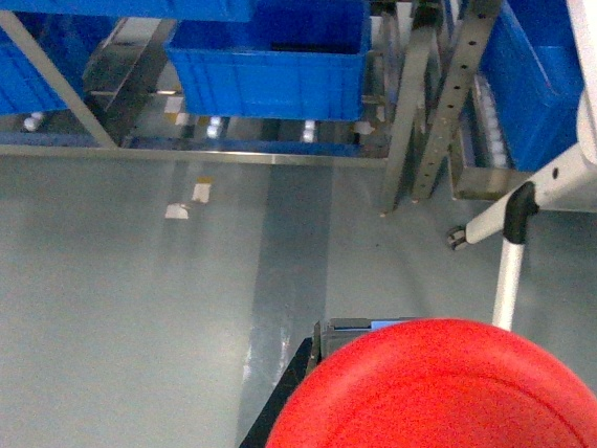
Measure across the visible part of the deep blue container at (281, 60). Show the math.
True size ≈ 40.8 cm
Endpoints: (171, 60), (365, 60)
Size in pixels = 365 - 171 = 194 px
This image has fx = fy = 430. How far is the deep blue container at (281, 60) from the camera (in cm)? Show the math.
Distance = focal length × true size / size in pixels = 430 × 40.8 / 194 = 90.4 cm
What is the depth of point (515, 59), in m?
0.80
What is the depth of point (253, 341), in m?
1.06
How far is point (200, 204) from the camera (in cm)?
122.4
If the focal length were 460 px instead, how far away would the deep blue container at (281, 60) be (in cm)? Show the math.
Distance = focal length × true size / size in pixels = 460 × 40.8 / 194 = 96.7 cm
